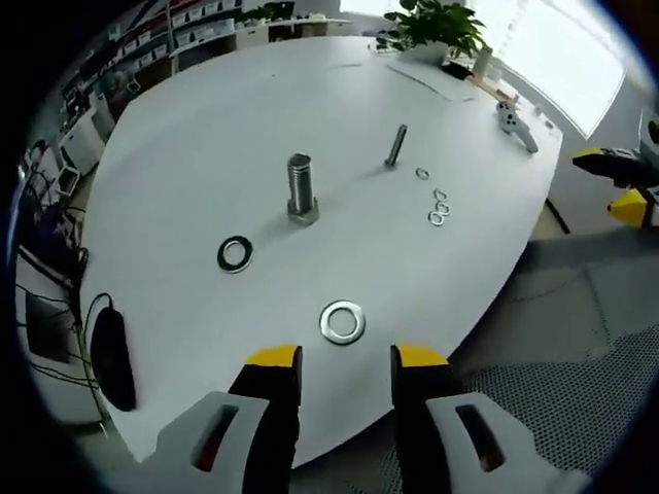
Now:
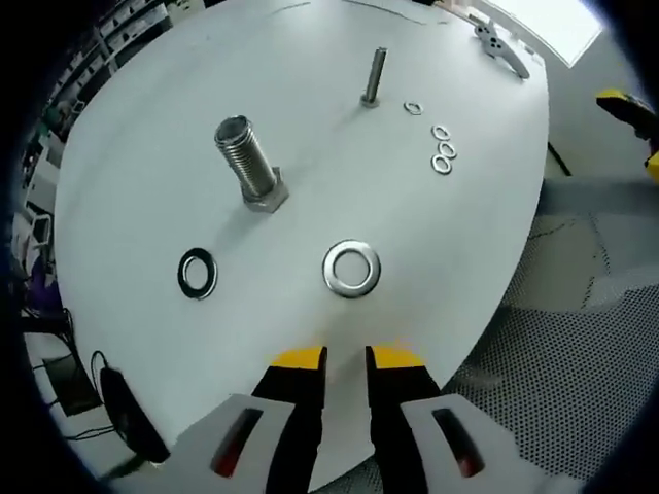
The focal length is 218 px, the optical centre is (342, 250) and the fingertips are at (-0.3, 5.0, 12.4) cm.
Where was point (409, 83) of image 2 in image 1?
[424, 153]
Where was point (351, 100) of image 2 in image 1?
[376, 160]
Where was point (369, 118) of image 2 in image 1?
[387, 177]
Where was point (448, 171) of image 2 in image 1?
[440, 224]
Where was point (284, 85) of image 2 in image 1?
[330, 137]
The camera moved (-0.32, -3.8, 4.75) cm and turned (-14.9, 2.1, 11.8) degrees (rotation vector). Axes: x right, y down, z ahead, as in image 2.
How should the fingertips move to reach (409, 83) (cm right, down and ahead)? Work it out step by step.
In image 1: (424, 153)
Lens distortion: too large to triangulate
Depth ≈ 17.8 cm
Right of the camera ≈ 7.2 cm
Down from the camera ≈ -18.2 cm
From the fingertips = (right, down, depth) − fingertips = (7.2, -18.2, 17.8) − (-0.3, 5.0, 12.4) = (7.5, -23.2, 5.4) cm
Between the fingers? no
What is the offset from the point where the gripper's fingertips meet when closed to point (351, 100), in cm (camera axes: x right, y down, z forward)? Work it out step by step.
In image 1: (376, 160)
Lens distortion: too large to triangulate
Depth ≈ 16.5 cm
Right of the camera ≈ 0.8 cm
Down from the camera ≈ -13.7 cm
From the fingertips = (right, down, depth) − fingertips = (0.8, -13.7, 16.5) − (-0.3, 5.0, 12.4) = (1.1, -18.7, 4.1) cm
Between the fingers? no
